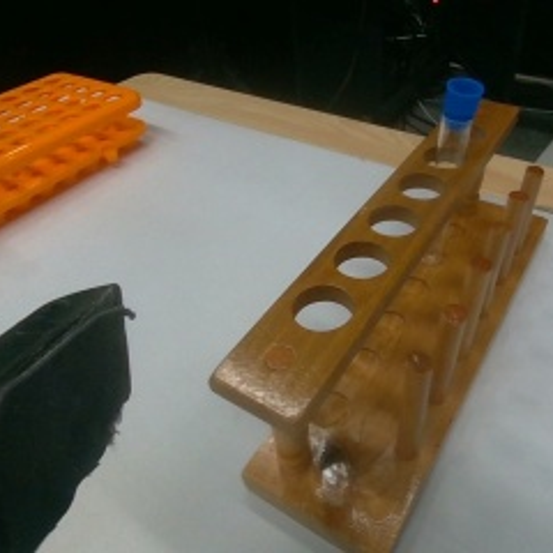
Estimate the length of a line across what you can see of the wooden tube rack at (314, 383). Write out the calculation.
Real size: about 16.9 cm
Opposite edges: (281, 507), (444, 169)
Size in the image = sqrt((444 - 281)^2 + (507 - 169)^2) = 375 px
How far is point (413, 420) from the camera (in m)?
0.191
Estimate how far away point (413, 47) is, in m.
1.770
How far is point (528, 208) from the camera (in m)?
0.262
